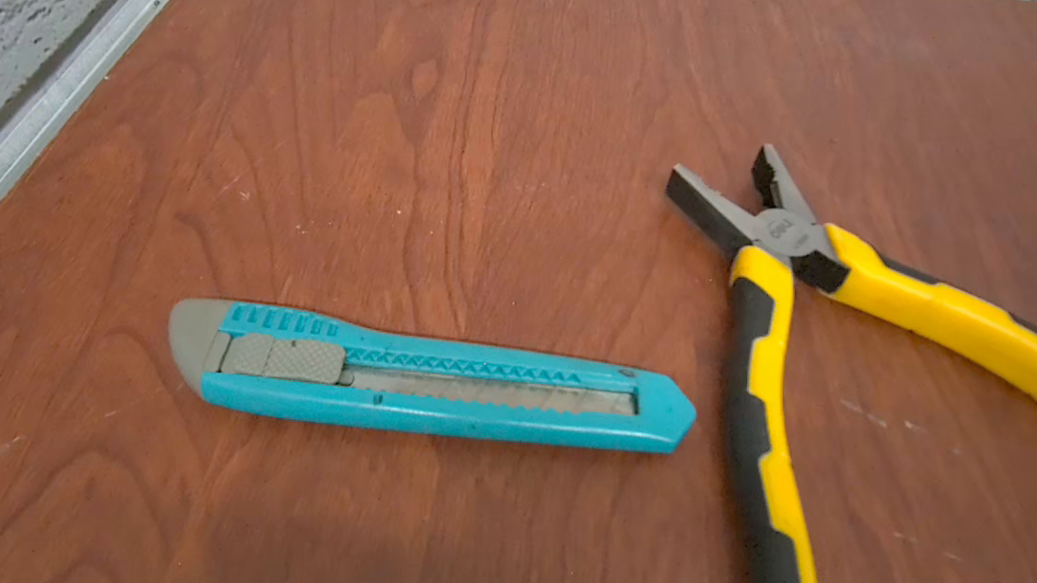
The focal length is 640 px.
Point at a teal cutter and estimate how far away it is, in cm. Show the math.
Position in the image: (282, 363)
Edges: (170, 344), (688, 428)
Size in pixels = sqrt((688 - 170)**2 + (428 - 344)**2) = 525 px
Actual size ~ 15.6 cm
Depth = focal length * actual size / size in pixels = 640 * 15.6 / 525 = 19.0 cm
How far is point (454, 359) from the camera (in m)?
0.189
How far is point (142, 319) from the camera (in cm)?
21.8
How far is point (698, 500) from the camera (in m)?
0.178
